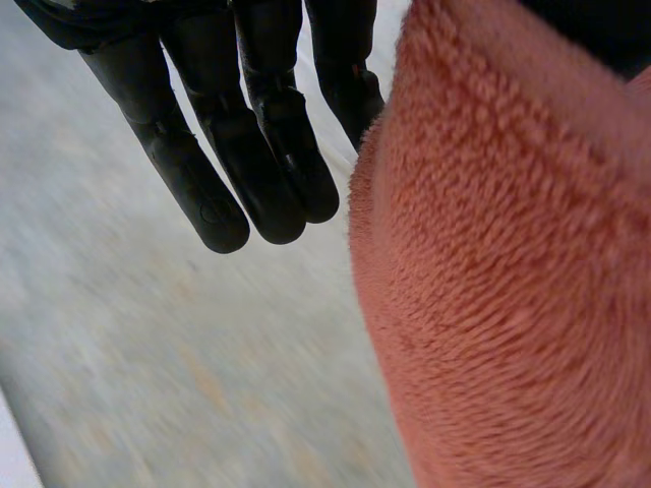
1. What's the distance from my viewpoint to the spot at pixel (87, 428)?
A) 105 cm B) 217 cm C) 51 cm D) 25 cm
C)
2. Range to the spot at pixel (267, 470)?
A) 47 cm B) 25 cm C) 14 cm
A)
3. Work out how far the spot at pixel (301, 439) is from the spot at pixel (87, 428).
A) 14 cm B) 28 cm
B)
